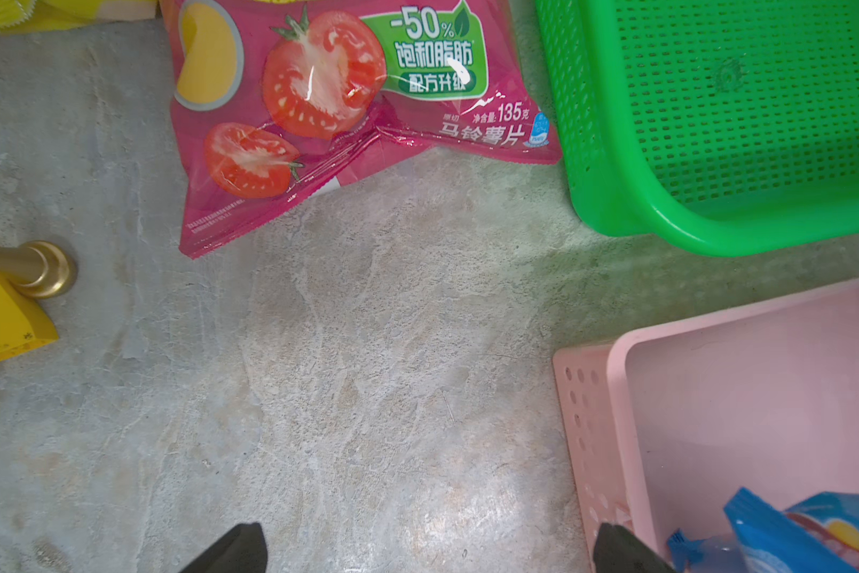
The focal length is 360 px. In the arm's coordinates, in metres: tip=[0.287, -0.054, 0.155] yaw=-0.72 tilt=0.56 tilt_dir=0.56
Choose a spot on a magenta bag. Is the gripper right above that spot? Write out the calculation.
Magenta bag: at (318, 89)
Where the gripper would land: (393, 428)
Offset right in the image: about -0.039 m
Offset up in the image: about 0.151 m
Image right, in the arm's axes = (cos(yaw), sin(yaw)) = (cos(-0.72), sin(-0.72)) = (0.752, -0.659)
Image up, in the arm's axes = (-sin(yaw), cos(yaw)) = (0.659, 0.752)
Move = offset right * image right + offset up * image up = -0.039 * (0.752, -0.659) + 0.151 * (0.659, 0.752) = (0.070, 0.139) m
New position = tip + move = (0.287, -0.054) + (0.070, 0.139) = (0.357, 0.085) m
Distance to move = sqrt(0.070^2 + 0.139^2) = 0.156 m
Lined up (within 0.02 m)? 0.156 >= 0.02, so no
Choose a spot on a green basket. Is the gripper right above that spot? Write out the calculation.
Green basket: at (760, 123)
Where the gripper would land: (393, 428)
Offset right in the image: about 0.297 m
Offset up in the image: about 0.223 m
Image right, in the arm's axes = (cos(yaw), sin(yaw)) = (cos(-0.72), sin(-0.72)) = (0.752, -0.659)
Image up, in the arm's axes = (-sin(yaw), cos(yaw)) = (0.659, 0.752)
Move = offset right * image right + offset up * image up = 0.297 * (0.752, -0.659) + 0.223 * (0.659, 0.752) = (0.370, -0.028) m
New position = tip + move = (0.287, -0.054) + (0.370, -0.028) = (0.657, -0.082) m
Distance to move = sqrt(0.370^2 + (-0.028)^2) = 0.371 m
Lined up (within 0.02 m)? 0.371 >= 0.02, so no
